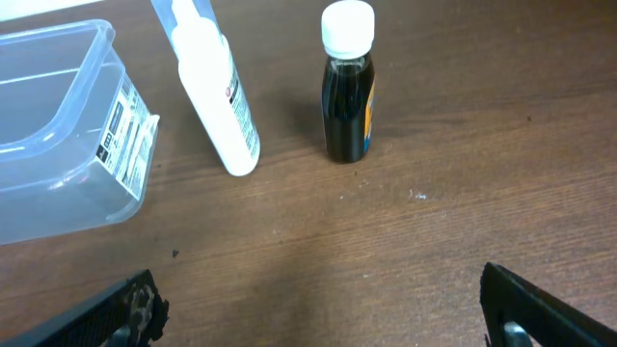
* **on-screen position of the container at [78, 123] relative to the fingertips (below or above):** above
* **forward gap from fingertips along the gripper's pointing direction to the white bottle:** 4.7 inches
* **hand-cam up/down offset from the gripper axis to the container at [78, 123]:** up by 0.7 inches
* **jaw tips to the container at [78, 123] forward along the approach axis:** 4.6 inches
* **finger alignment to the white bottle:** left by 2.3 inches / up by 2.0 inches
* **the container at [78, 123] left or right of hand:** left
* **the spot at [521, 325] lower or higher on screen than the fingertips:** lower
